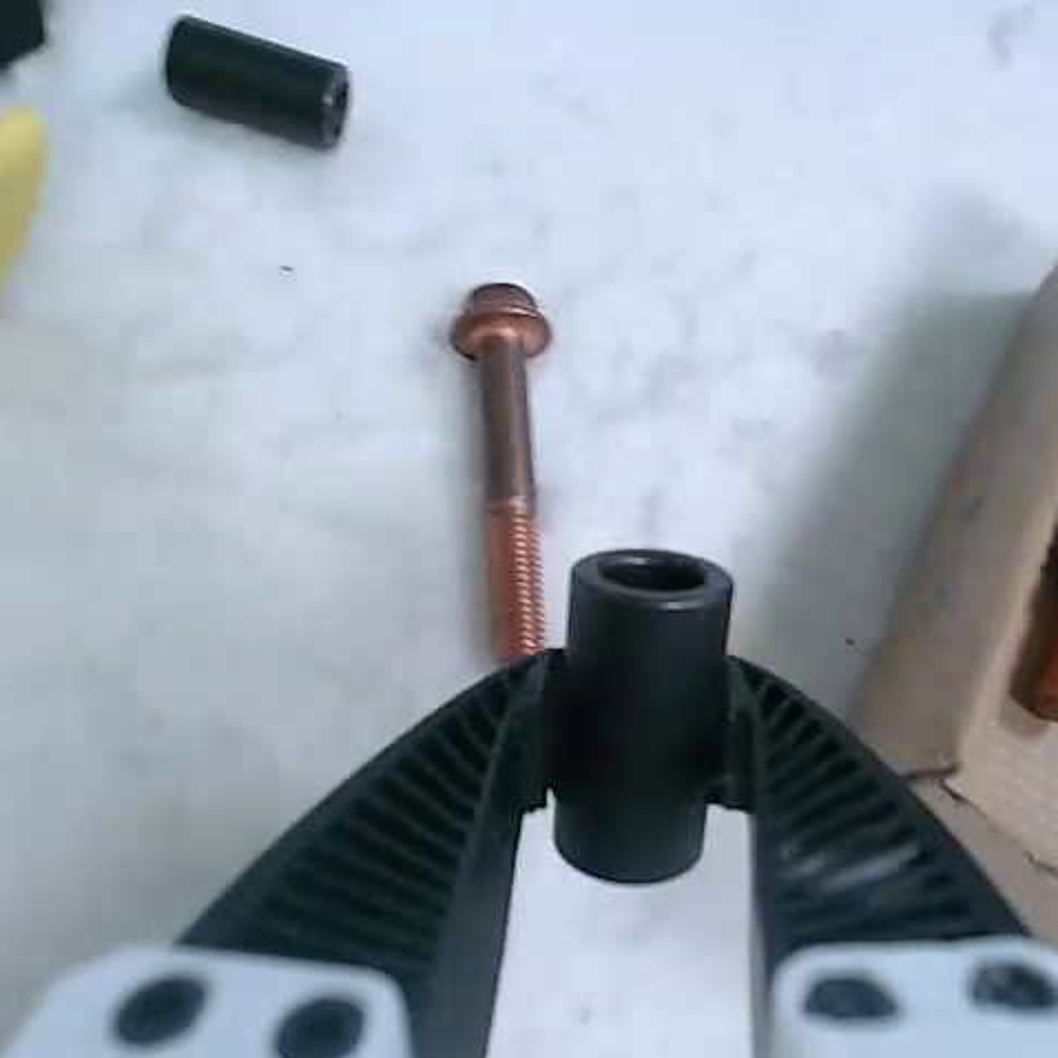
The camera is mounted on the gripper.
Question: If you measured the black sleeve at (645, 762) with a tape, what would you get along its longest side in centimetres? Answer in JSON.
Answer: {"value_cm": 4.2}

Question: camera to the black sleeve at (645, 762) distance pls
Give it in centimetres. Answer in JSON.
Answer: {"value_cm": 11.9}

Question: will need to grip the black sleeve at (645, 762), how wide is it
Give it in centimetres. Answer in JSON.
Answer: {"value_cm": 2.2}

Question: Estimate the camera's range to the spare sleeve at (257, 83). Give it in centimetres. Answer in JSON.
Answer: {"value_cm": 20.1}

Question: Using depth, how far is the spare sleeve at (257, 83) from the black sleeve at (645, 762) in centimetres? Answer in JSON.
Answer: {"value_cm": 16.3}

